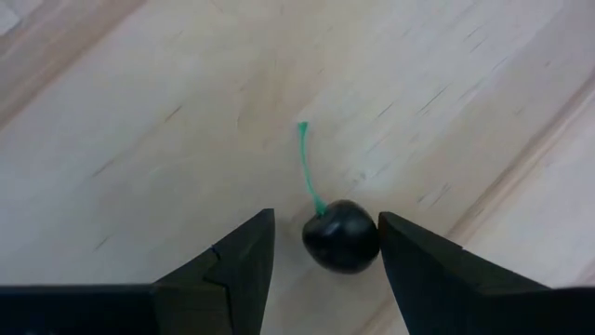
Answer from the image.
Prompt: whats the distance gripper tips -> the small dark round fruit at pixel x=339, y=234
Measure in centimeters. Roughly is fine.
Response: 1 cm

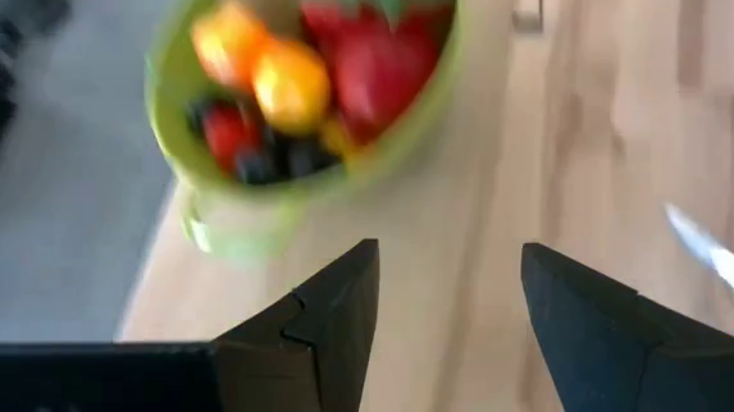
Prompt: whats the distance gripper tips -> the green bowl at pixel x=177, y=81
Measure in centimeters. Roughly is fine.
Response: 19 cm

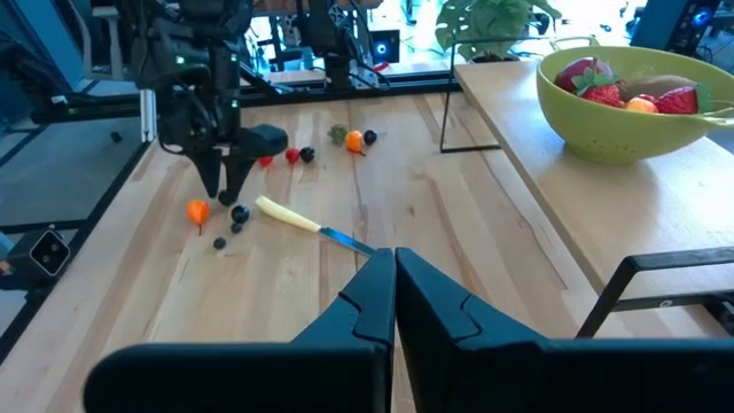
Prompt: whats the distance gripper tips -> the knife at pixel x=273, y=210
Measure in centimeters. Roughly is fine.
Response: 43 cm

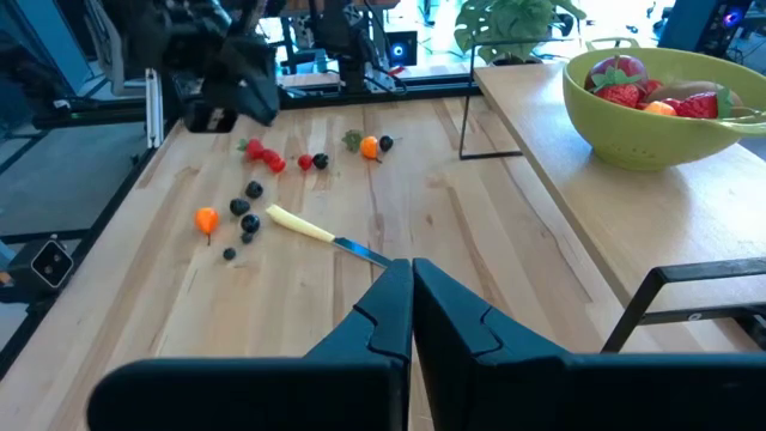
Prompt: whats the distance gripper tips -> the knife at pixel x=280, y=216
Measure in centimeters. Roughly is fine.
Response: 43 cm

